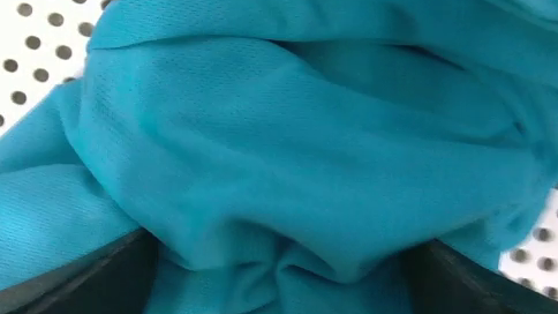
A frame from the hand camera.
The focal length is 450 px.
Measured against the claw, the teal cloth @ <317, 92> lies right.
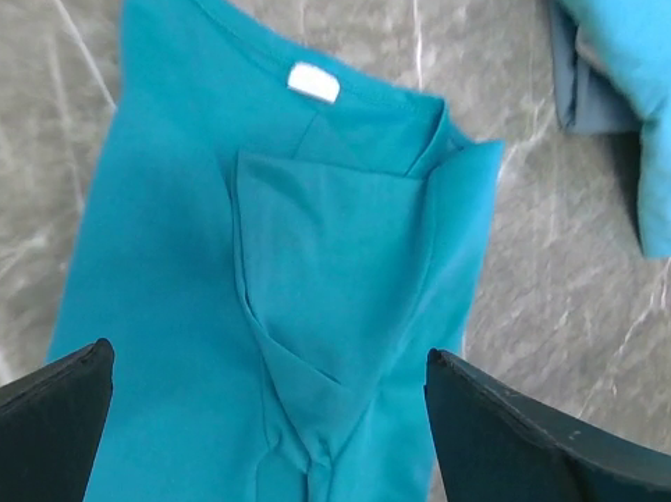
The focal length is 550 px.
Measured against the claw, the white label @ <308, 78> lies right.
